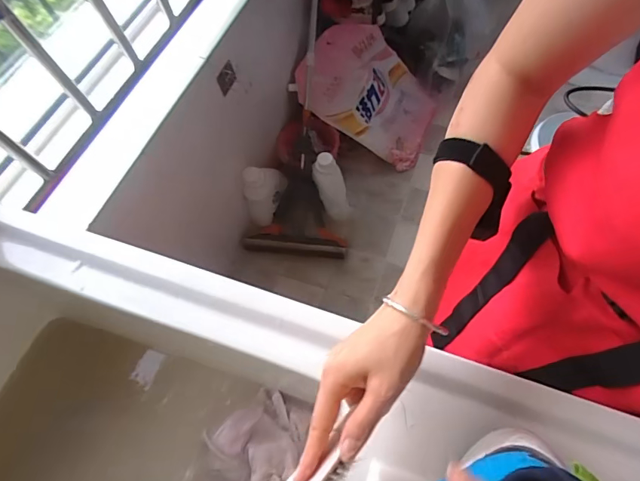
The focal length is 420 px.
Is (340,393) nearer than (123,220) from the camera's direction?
Yes

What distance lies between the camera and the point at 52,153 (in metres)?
0.758

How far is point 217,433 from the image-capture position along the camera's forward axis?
21.25 inches

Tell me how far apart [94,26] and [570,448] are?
36.74 inches

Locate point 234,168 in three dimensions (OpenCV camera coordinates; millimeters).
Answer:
(-254, -228, 1326)

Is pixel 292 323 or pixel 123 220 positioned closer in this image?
pixel 292 323

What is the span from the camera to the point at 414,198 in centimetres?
156.6

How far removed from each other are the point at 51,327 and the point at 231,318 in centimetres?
28.7

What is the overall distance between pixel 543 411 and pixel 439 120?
142.3 centimetres

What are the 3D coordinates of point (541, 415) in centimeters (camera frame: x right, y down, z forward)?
(20.5, 16.0, 37.9)

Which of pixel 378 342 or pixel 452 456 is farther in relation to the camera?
pixel 452 456

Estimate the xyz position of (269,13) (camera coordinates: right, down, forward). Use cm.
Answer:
(-15.4, -71.7, 129.3)

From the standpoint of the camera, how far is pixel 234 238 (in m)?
1.481

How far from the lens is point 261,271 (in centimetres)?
152.2

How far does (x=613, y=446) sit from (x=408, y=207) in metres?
1.231

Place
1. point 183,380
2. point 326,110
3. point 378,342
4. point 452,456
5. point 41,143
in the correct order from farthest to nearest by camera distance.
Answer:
point 326,110 > point 41,143 > point 183,380 > point 452,456 > point 378,342

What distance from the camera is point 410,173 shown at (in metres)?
1.585

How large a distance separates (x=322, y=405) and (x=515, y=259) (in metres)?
0.264

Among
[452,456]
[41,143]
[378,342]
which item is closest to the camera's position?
[378,342]

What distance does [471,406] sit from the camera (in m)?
0.388

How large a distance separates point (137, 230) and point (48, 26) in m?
0.644

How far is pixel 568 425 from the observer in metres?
0.374

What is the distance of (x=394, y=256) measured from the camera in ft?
4.895
